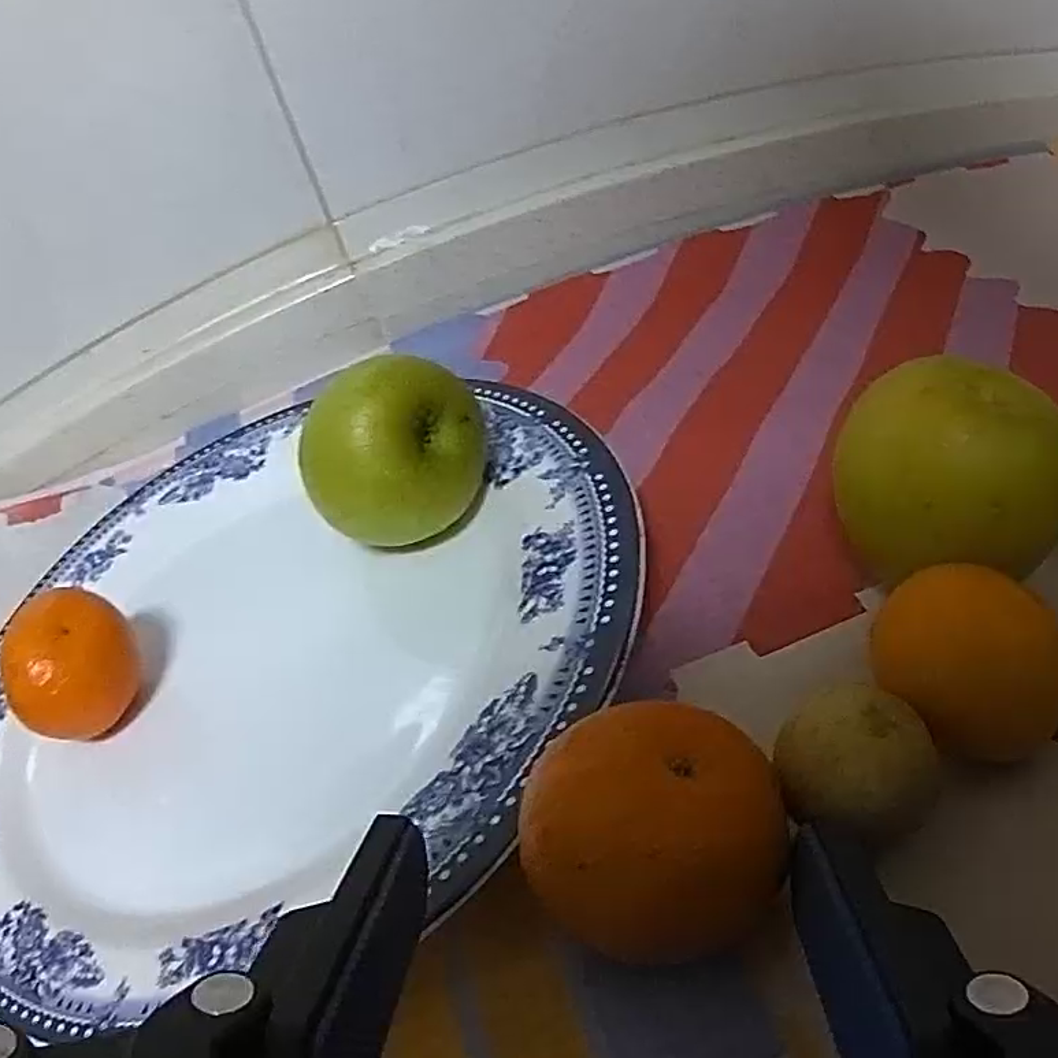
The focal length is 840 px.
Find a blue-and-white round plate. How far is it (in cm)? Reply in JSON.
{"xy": [325, 680], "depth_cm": 19.4}
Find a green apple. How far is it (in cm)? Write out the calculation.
Pixel: (393, 445)
Edge pixels: (392, 353), (392, 546)
Span in pixels = 546 - 353 = 193 px
Real span ≈ 4.9 cm
Distance from the camera = focal length * real span / span in pixels = 840 * 4.9 / 193 = 21.3 cm
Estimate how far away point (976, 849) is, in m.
0.13
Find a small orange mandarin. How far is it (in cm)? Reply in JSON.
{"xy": [66, 643], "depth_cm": 18.1}
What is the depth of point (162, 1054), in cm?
6.3
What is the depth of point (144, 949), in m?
0.14
